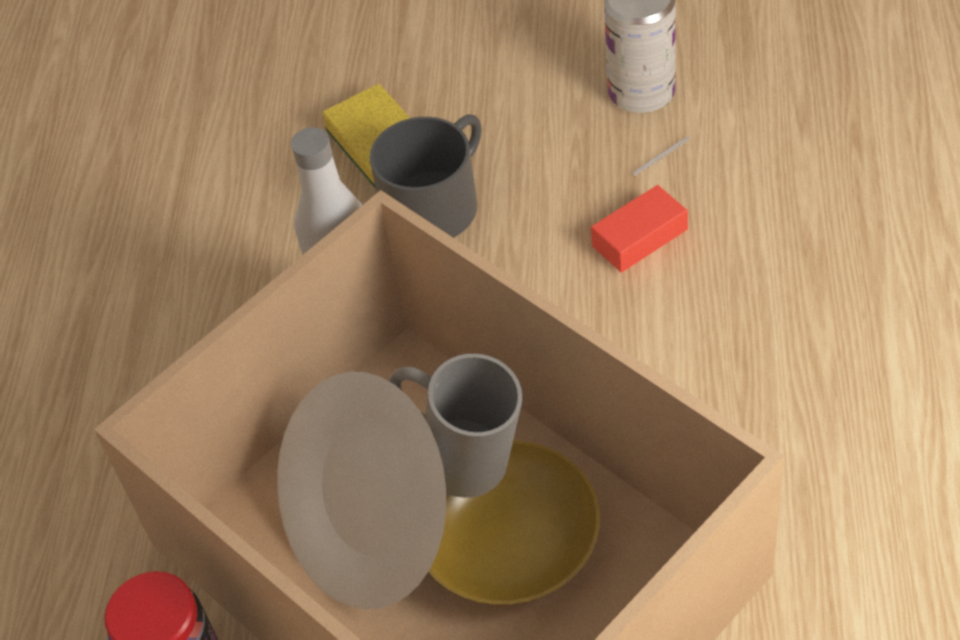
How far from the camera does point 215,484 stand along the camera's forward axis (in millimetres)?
1331

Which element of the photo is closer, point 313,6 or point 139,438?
point 139,438

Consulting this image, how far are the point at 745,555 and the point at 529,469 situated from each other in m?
0.21

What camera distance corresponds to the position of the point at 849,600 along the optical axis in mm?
1235

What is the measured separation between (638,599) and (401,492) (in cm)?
24.5

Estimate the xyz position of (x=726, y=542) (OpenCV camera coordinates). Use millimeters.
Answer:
(171, 154, 1123)

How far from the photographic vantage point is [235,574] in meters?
1.17

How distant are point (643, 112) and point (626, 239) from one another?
18.3 cm

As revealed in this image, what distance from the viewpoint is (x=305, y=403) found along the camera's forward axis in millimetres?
1289

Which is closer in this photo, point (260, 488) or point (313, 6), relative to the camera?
point (260, 488)

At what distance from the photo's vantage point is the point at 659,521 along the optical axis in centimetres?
129.0

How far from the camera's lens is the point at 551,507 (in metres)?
1.30

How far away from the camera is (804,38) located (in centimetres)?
161.3

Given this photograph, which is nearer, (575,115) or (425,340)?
(425,340)

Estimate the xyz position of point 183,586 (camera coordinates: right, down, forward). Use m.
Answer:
(-0.210, 0.189, 1.148)

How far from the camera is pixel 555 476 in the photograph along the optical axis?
1302 millimetres

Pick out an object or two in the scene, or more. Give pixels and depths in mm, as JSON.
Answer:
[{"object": "mug", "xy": [428, 164], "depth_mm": 1537}, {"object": "bowl", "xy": [520, 530], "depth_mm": 1292}]

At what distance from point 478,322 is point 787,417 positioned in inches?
10.59
